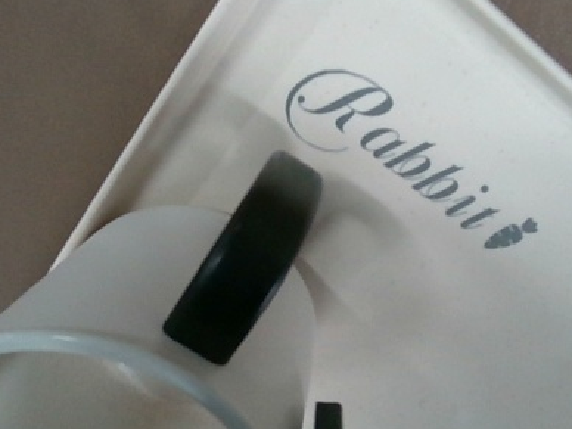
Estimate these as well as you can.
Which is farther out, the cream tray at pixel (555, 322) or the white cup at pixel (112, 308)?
the cream tray
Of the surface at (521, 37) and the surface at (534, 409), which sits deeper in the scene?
the surface at (534, 409)
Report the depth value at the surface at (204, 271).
about 0.116 meters
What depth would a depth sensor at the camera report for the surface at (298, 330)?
about 0.167 meters
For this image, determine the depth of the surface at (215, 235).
about 0.167 meters
